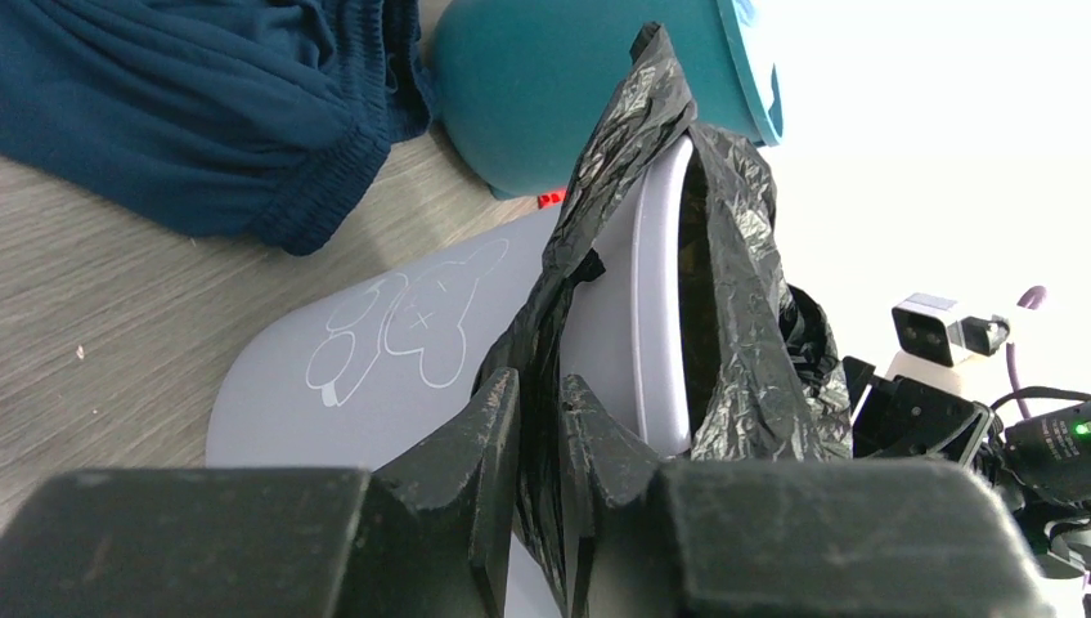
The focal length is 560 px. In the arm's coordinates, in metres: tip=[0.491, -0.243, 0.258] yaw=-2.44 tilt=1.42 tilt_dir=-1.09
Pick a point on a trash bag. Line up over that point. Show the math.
Trash bag: pixel (767, 393)
Where the gripper would land: (534, 379)
Gap right in the picture ≈ 0.039 m
Gap up in the picture ≈ -0.002 m
Picture right, in the arm's axes = (cos(yaw), sin(yaw)) = (cos(-2.44), sin(-2.44)) = (-0.764, -0.645)
Picture up, in the arm's axes = (-sin(yaw), cos(yaw)) = (0.645, -0.764)
Move = gap right * picture right + gap up * picture up = 0.039 * (-0.764, -0.645) + (-0.002) * (0.645, -0.764) = (-0.031, -0.024) m
Goal = tip + move = (0.491, -0.243) + (-0.031, -0.024) = (0.460, -0.267) m
Length of the move = sqrt((-0.031)^2 + (-0.024)^2) = 0.039 m
Lined up already (within 0.02 m)? 0.039 >= 0.02, so no
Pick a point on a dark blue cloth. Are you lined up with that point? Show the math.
Dark blue cloth: pixel (221, 110)
Where the gripper would land: (534, 379)
Gap right in the picture ≈ -0.032 m
Gap up in the picture ≈ 0.166 m
Picture right, in the arm's axes = (cos(yaw), sin(yaw)) = (cos(-2.44), sin(-2.44)) = (-0.764, -0.645)
Picture up, in the arm's axes = (-sin(yaw), cos(yaw)) = (0.645, -0.764)
Move = gap right * picture right + gap up * picture up = -0.032 * (-0.764, -0.645) + 0.166 * (0.645, -0.764) = (0.132, -0.106) m
Goal = tip + move = (0.491, -0.243) + (0.132, -0.106) = (0.623, -0.349) m
Length of the move = sqrt(0.132^2 + (-0.106)^2) = 0.169 m
Lined up (within 0.02 m)? 0.169 >= 0.02, so no
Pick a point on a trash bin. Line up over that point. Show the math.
Trash bin: pixel (531, 63)
Where the gripper would land: (534, 379)
Gap right in the picture ≈ 0.135 m
Gap up in the picture ≈ 0.309 m
Picture right, in the arm's axes = (cos(yaw), sin(yaw)) = (cos(-2.44), sin(-2.44)) = (-0.764, -0.645)
Picture up, in the arm's axes = (-sin(yaw), cos(yaw)) = (0.645, -0.764)
Move = gap right * picture right + gap up * picture up = 0.135 * (-0.764, -0.645) + 0.309 * (0.645, -0.764) = (0.096, -0.323) m
Goal = tip + move = (0.491, -0.243) + (0.096, -0.323) = (0.587, -0.566) m
Length of the move = sqrt(0.096^2 + (-0.323)^2) = 0.337 m
Lined up already (within 0.02 m)? 0.337 >= 0.02, so no
